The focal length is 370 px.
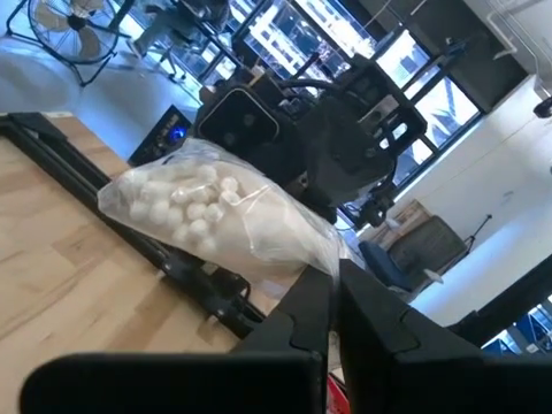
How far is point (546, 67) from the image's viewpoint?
3.761m

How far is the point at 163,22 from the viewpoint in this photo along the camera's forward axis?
413.5 cm

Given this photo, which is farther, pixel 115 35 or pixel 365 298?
pixel 115 35

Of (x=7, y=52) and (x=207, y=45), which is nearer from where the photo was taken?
(x=7, y=52)

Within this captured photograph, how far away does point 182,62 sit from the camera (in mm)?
4257

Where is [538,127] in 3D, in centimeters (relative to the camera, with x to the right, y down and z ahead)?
(292.4, -89.0, 392.5)

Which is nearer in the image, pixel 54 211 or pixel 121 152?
pixel 54 211

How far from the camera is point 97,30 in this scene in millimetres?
2946

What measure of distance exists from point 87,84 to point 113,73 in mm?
586

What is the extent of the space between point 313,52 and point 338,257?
423.2 cm

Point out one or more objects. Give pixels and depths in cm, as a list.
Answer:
- bag (207, 207): 10.9 cm

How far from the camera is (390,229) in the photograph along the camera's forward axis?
3504mm

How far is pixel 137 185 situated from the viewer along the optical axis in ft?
0.371

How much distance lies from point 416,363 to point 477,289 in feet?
15.298

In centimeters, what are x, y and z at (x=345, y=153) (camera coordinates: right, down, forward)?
(4.2, -3.2, 22.2)

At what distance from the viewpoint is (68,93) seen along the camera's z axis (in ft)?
8.822

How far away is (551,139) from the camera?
3.884m

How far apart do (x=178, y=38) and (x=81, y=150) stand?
398.3 centimetres
